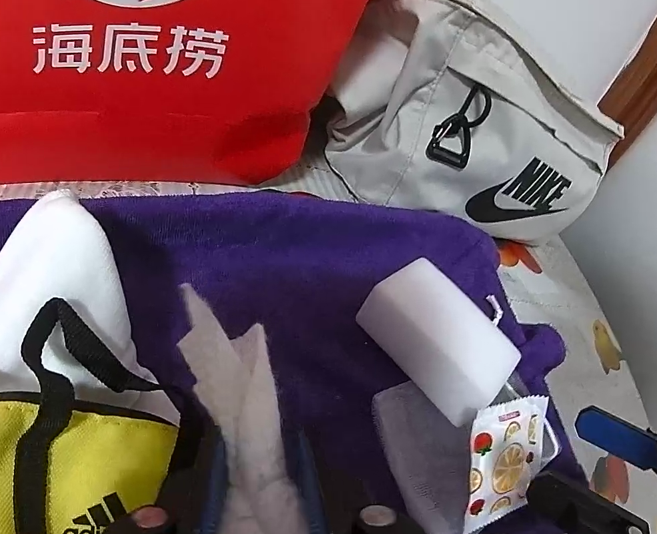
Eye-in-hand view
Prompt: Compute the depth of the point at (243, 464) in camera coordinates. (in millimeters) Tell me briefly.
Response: From where the picture was taken, the point at (243, 464) is about 105mm away.

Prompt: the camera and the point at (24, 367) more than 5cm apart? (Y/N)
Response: Y.

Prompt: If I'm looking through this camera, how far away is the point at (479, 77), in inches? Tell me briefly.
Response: From the viewpoint of this photo, the point at (479, 77) is 9.8in away.

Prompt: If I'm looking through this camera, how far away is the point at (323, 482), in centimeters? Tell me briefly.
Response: In camera coordinates, the point at (323, 482) has a depth of 8.4cm.

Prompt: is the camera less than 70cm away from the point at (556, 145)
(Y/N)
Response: Y.

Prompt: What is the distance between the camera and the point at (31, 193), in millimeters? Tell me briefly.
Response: In this image, the depth of the point at (31, 193) is roughly 192mm.

